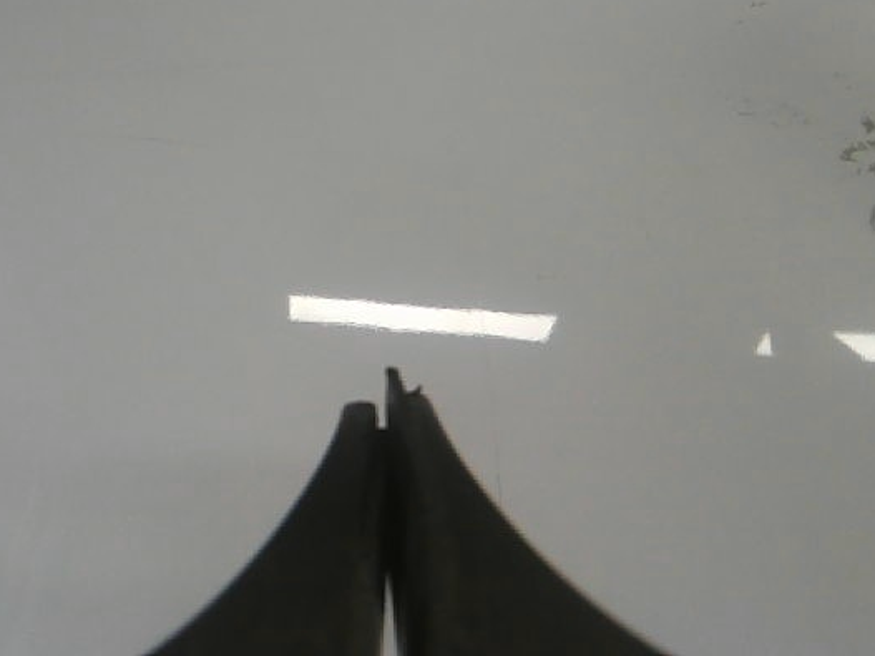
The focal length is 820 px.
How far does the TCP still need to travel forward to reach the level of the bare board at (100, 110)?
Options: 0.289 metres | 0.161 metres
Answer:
0.289 metres
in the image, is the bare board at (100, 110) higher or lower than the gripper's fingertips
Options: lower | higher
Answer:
higher
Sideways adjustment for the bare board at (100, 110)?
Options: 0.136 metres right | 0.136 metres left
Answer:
0.136 metres left
